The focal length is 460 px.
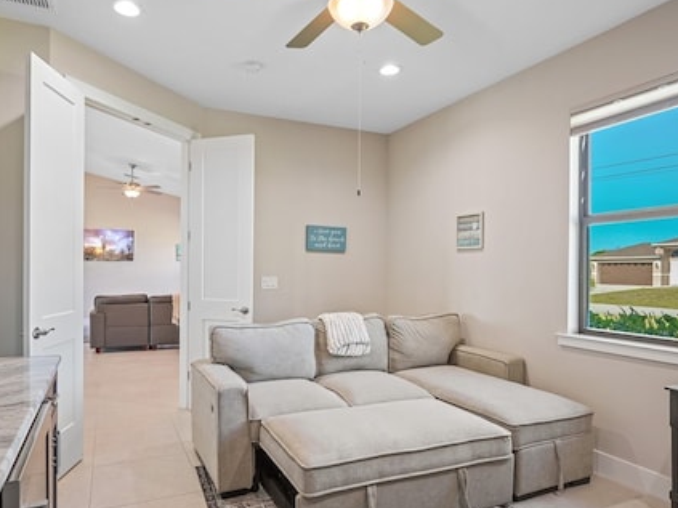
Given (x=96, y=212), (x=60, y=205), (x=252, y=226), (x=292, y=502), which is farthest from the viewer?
(x=96, y=212)

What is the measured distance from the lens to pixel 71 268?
2788 mm

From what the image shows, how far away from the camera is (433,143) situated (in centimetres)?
448

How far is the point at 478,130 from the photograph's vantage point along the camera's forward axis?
3.96 metres

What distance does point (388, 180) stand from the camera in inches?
203

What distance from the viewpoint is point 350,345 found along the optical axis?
3.42 meters

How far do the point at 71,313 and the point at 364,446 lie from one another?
2026 millimetres

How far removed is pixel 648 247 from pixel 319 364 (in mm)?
2238

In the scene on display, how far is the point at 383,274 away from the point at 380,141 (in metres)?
1.48

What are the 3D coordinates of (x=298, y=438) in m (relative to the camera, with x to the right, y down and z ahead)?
(-0.20, 0.87, 2.12)

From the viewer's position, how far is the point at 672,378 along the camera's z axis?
2.62 m

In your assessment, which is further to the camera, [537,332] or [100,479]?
[537,332]

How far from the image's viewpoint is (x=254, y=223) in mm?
4306

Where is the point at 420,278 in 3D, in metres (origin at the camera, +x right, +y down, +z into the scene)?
(0.79, 0.24, 4.58)

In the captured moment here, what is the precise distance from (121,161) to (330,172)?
141 inches

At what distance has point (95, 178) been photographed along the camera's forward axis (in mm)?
8517

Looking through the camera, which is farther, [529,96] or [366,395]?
[529,96]

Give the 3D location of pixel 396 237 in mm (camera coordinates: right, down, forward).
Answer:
(596, -166, 4962)

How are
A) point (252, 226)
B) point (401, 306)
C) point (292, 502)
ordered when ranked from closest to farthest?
1. point (292, 502)
2. point (252, 226)
3. point (401, 306)

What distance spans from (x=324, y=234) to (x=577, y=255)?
7.68ft

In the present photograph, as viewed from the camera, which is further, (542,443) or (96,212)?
(96,212)

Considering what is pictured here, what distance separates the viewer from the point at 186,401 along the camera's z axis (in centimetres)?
400

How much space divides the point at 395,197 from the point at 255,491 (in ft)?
10.9
